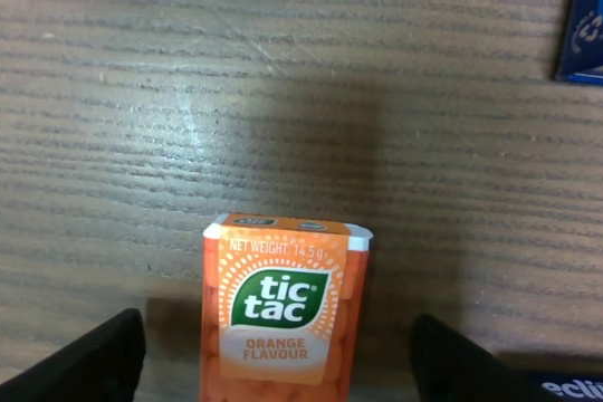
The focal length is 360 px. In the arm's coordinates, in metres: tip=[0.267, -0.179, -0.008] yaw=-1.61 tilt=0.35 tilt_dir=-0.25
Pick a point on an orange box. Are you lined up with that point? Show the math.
Orange box: pixel (284, 262)
Going straight down, the gripper lands at: (271, 336)
Error right in the picture ≈ 0.003 m
Error up in the picture ≈ 0.024 m
Picture right, in the arm's axes = (cos(yaw), sin(yaw)) = (cos(-1.61), sin(-1.61)) = (-0.039, -0.999)
Picture up, in the arm's axes = (-sin(yaw), cos(yaw)) = (0.999, -0.039)
Move = error right · picture right + error up · picture up = 0.003 · (-0.039, -0.999) + 0.024 · (0.999, -0.039) = (0.024, -0.004) m
Target = tip + move = (0.267, -0.179) + (0.024, -0.004) = (0.291, -0.183) m
Length of the move = √(0.024² + (-0.004)²) = 0.024 m
Lined up (within 0.02 m)? 0.024 ≥ 0.02, so no
